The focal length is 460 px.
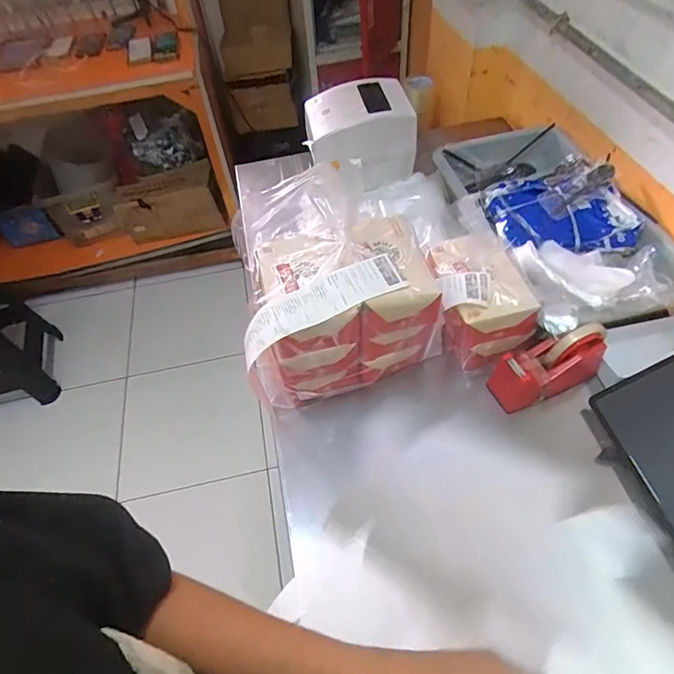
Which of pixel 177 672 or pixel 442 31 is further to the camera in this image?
pixel 442 31

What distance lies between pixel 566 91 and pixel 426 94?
16.01 inches

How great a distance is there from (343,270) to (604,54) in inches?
24.74

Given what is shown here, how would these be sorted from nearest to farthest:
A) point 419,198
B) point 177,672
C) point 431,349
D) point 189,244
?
point 177,672, point 431,349, point 419,198, point 189,244

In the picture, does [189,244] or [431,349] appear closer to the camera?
[431,349]

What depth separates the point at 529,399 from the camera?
0.654 meters

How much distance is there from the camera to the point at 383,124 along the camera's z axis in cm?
91.1

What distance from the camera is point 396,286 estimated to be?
1.939 feet

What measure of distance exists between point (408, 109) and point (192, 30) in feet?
3.683

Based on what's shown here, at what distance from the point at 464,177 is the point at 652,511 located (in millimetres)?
671

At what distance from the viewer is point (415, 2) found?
1601mm

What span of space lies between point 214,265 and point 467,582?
2.060 metres

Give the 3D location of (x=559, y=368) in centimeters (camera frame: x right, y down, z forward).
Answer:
(31.7, 4.4, 65.8)

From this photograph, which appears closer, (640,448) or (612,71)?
(640,448)

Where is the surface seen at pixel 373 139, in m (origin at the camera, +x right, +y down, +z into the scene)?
(0.073, -0.400, 0.938)

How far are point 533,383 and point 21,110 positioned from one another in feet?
5.554

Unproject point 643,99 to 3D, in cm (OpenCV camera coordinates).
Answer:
(49.4, -38.4, 74.5)

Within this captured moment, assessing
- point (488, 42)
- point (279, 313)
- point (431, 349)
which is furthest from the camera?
point (488, 42)

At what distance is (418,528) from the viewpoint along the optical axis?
375 millimetres

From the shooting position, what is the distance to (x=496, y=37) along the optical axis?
102.1 cm

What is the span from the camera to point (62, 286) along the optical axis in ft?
6.459

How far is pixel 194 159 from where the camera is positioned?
1.864m

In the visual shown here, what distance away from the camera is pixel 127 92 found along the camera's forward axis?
1.390 m
